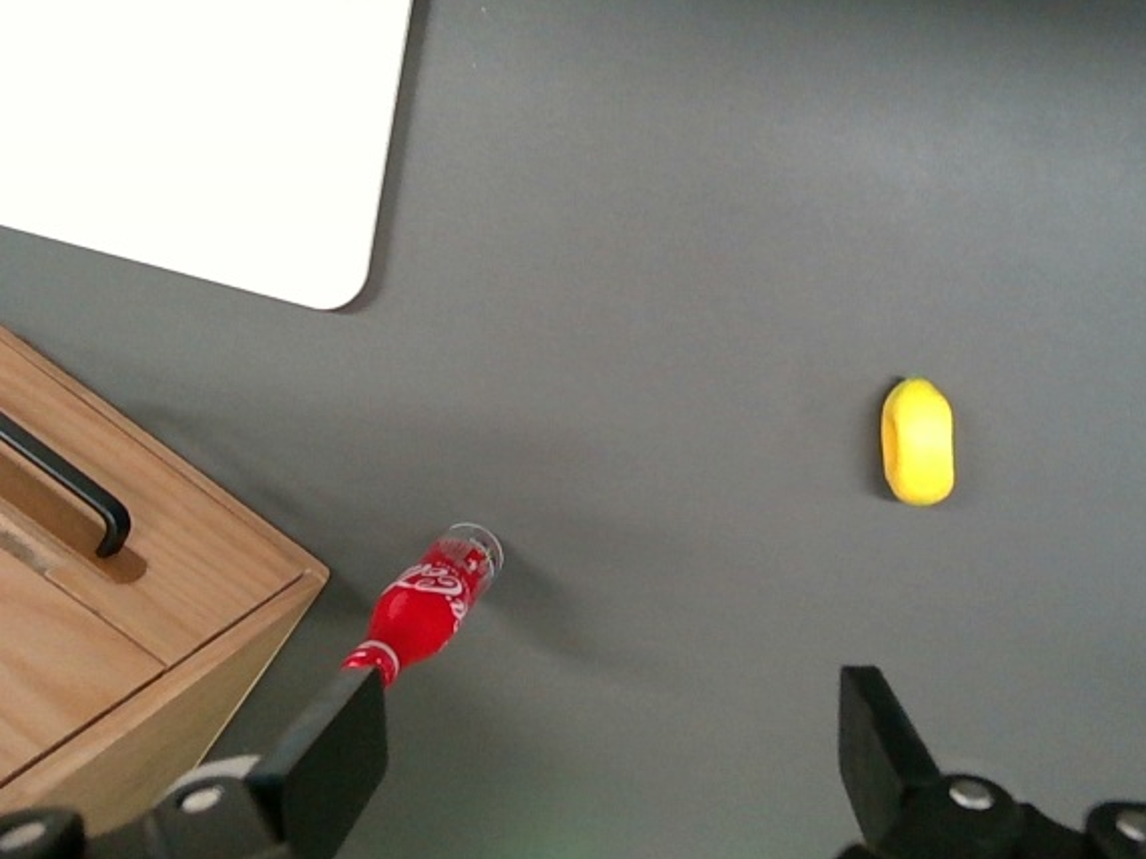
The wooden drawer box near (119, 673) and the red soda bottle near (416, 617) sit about 159mm from each other.
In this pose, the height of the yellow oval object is 56mm.
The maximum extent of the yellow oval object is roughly 83mm.
